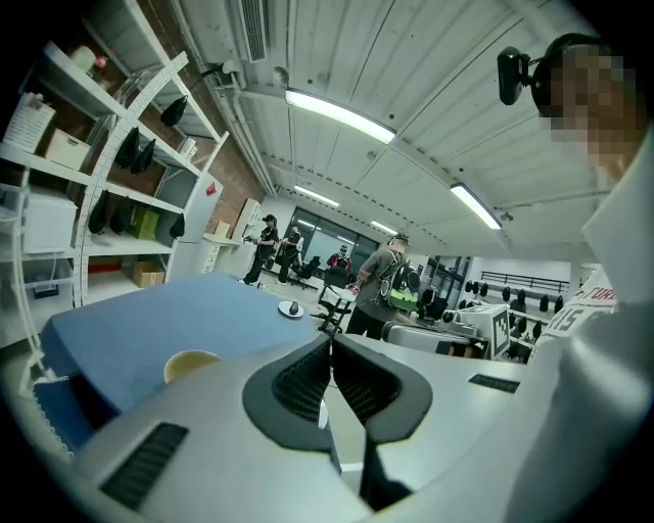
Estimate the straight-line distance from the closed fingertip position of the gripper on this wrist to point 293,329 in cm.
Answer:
52.5

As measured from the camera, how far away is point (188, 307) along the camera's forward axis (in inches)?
14.74

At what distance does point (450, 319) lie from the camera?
0.630 feet

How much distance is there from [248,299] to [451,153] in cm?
249.9

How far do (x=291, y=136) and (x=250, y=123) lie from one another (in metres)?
0.79

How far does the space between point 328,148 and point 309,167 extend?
0.89m

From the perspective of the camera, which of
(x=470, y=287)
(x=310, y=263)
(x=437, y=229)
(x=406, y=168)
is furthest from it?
(x=310, y=263)

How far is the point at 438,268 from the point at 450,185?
12.410 ft

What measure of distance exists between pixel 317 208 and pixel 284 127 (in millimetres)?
2754

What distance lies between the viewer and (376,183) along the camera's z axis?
2805mm

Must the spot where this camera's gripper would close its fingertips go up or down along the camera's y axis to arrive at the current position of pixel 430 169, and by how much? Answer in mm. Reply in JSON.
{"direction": "up", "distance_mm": 1231}

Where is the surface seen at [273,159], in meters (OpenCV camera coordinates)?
(-1.256, -2.301, 3.124)

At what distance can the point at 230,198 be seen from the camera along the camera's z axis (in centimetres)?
291.9

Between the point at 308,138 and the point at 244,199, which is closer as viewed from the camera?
the point at 308,138

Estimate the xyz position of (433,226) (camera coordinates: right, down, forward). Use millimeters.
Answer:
(2645, -810, 3366)

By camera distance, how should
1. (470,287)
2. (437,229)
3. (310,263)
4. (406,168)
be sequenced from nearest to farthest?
(406,168) < (470,287) < (437,229) < (310,263)

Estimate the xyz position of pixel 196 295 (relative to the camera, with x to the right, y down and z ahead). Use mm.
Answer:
(-480, 136, 460)

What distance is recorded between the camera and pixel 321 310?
10.497 feet

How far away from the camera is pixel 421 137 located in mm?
1392

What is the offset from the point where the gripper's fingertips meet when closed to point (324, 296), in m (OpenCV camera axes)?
(-0.059, 0.578, 2.401)

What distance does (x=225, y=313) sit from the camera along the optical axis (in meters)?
0.46

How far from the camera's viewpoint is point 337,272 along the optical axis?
2.81m

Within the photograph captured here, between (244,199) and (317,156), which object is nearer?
(317,156)

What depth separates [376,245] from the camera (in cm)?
484.1

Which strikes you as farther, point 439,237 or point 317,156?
point 439,237

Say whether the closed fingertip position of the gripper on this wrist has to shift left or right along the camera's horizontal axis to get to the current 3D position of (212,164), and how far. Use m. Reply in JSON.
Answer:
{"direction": "left", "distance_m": 1.865}

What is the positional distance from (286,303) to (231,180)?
3.17 m
